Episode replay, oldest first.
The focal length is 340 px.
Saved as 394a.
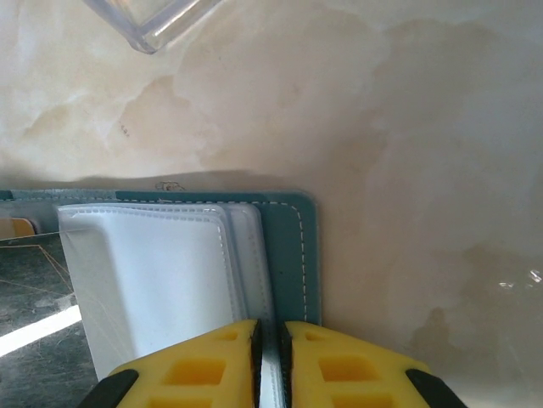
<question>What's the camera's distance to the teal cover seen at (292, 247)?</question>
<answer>roughly 0.084 m</answer>
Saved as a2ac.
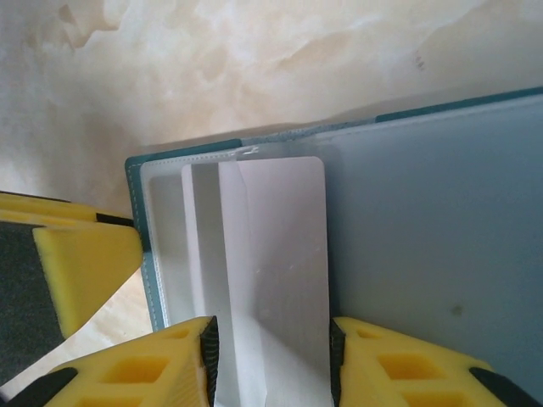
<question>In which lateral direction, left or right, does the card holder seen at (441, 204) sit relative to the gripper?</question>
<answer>right</answer>
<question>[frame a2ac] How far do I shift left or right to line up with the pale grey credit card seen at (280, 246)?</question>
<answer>right 0.002 m</answer>
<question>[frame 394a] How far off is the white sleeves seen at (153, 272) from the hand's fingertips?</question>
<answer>roughly 0.038 m</answer>
